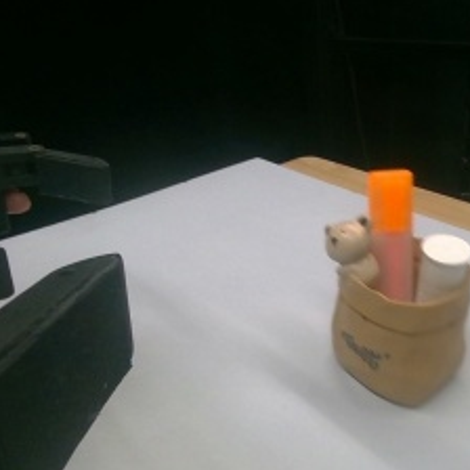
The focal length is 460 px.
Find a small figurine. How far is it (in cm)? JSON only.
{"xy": [347, 233], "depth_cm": 25.6}
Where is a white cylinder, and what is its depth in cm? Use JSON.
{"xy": [445, 252], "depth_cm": 24.0}
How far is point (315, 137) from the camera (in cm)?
146.9
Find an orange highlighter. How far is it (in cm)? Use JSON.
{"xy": [389, 181], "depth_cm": 26.9}
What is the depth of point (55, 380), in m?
0.064
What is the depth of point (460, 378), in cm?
29.0
